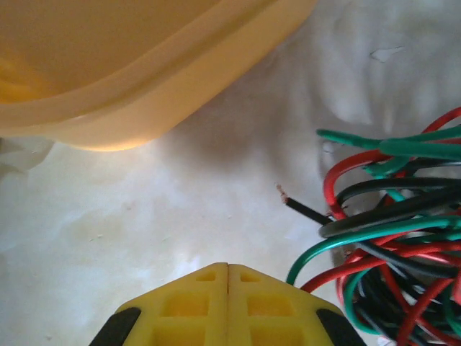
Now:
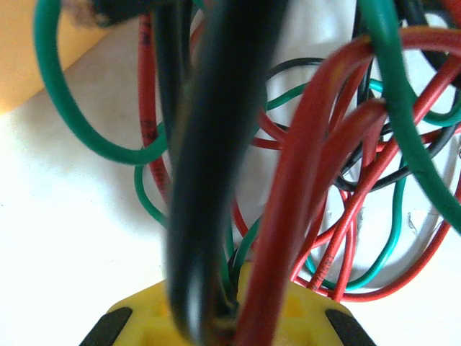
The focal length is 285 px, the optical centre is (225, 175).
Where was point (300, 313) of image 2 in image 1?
on the gripper
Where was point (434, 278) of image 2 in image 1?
out of view
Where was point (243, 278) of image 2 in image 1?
on the gripper
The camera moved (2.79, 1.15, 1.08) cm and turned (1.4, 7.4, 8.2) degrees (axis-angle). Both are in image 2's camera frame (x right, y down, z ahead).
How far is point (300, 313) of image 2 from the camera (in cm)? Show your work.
Match in image 1: it moves with the camera, so can't triangulate
Depth by eye ≈ 6.4 cm
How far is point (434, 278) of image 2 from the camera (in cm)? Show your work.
Match in image 1: out of view, so can't triangulate
Depth by eye ≈ 11.5 cm
